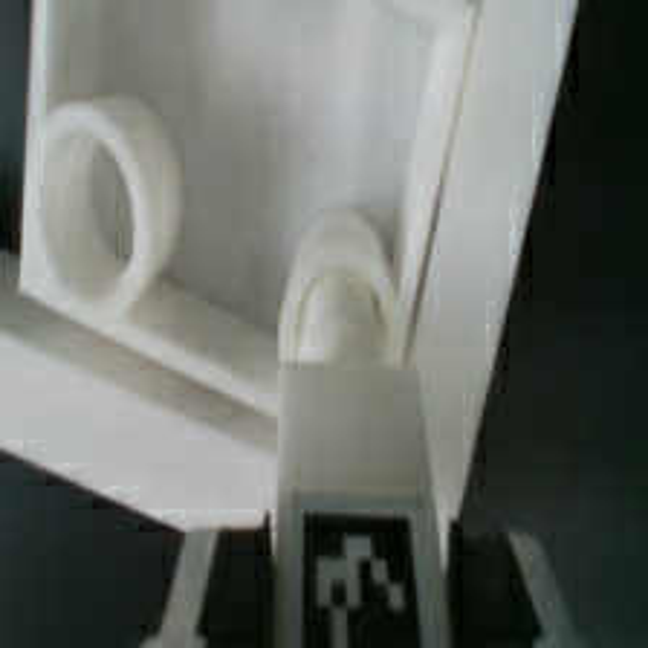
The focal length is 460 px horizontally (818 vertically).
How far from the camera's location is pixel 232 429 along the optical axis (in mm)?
125

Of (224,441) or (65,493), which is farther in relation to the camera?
(65,493)

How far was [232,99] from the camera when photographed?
0.455 ft

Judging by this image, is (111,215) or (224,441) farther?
(111,215)

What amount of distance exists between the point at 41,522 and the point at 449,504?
14.4cm

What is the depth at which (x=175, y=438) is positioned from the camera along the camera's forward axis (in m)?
0.125

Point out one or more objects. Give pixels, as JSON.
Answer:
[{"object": "tagged bar", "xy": [360, 464]}, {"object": "round ring socket", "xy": [102, 203]}]

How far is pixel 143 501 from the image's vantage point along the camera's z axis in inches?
5.04

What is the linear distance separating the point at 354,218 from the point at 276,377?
3.5cm

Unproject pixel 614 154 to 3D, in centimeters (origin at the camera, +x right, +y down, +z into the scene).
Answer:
(8.6, -2.8, 13.8)

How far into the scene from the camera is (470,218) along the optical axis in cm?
11.5

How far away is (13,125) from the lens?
0.143 metres

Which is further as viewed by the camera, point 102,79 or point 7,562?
point 7,562

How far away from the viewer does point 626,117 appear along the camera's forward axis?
5.35 inches

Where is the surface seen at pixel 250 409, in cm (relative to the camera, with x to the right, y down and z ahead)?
(-2.2, 1.4, 12.8)

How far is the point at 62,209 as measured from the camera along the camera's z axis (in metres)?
0.128

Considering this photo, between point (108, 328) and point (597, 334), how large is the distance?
0.147 metres

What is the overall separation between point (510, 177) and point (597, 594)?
0.337ft
